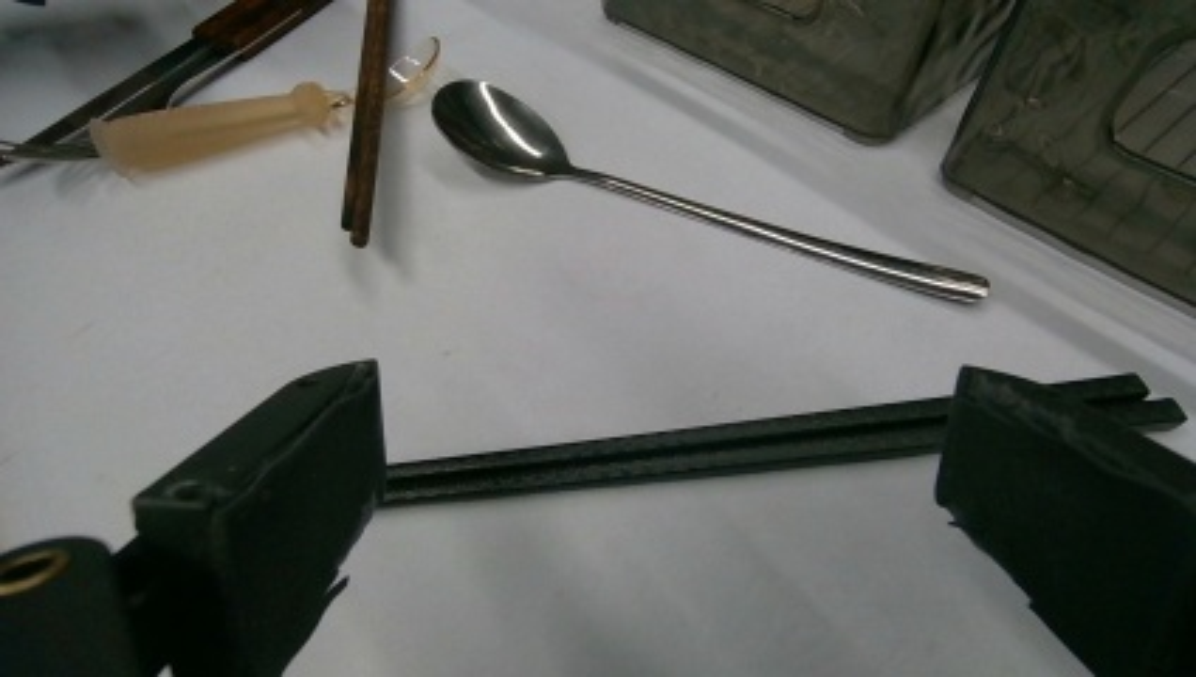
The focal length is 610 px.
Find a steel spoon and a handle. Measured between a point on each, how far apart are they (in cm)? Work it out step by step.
Steel spoon: pixel (495, 131), depth ≈ 20.4 cm
Handle: pixel (159, 139), depth ≈ 22.7 cm
Offset across the image ≈ 12.9 cm
Depth offset = 22.7 - 20.4 = 2.3 cm
Distance = sqrt(offset across the image^2 + depth offset^2) = sqrt(12.9^2 + 2.3^2) = 13.1 cm
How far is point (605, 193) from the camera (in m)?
0.202
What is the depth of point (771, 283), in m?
0.174
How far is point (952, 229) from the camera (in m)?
0.182
